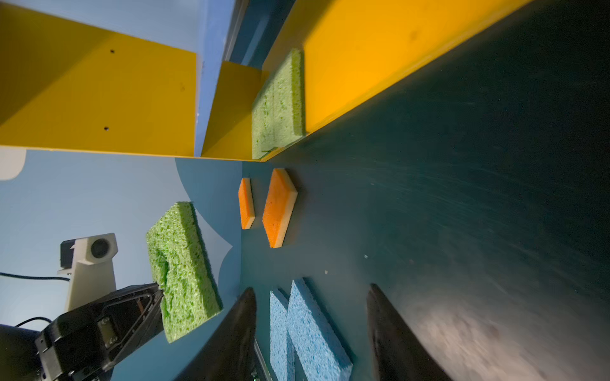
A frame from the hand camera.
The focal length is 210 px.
Operator: If the true camera distance of the orange sponge near (x=282, y=191) were mistakenly recorded as the distance of the green sponge near (x=191, y=303), would the recorded value for the green sponge near (x=191, y=303) be too low or too high?
[A] too low [B] too high
Robot: B
Operator: Is `depth(the green sponge near (x=191, y=303)) - depth(the orange sponge near (x=282, y=191))` positive or negative?
[A] negative [B] positive
Robot: A
Operator: For a person standing where the camera is and facing the same way, which hand, left or right, is nearer to the green sponge near (x=191, y=303)?
[A] right [B] left
Robot: B
